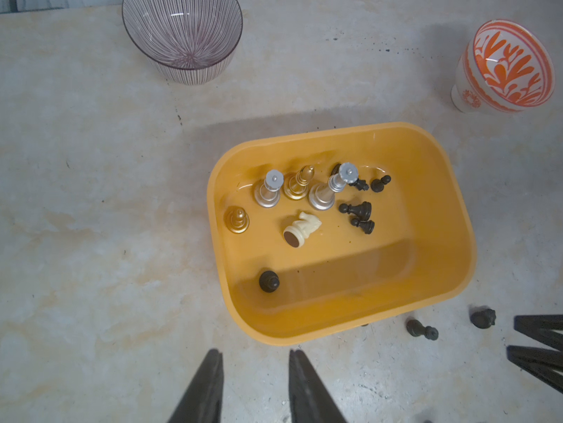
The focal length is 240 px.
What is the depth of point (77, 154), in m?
0.25
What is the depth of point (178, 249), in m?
0.25
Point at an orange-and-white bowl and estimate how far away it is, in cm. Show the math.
Position in the image: (505, 81)
Opposite edges: (502, 111), (504, 19)
Apparent size = sqrt((504 - 502)^2 + (111 - 19)^2) = 92 px
True size: about 11.7 cm
Depth = focal length * true size / apparent size = 240 * 11.7 / 92 = 30.5 cm
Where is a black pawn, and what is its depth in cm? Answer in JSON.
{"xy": [378, 184], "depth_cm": 28.0}
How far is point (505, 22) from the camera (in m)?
0.29
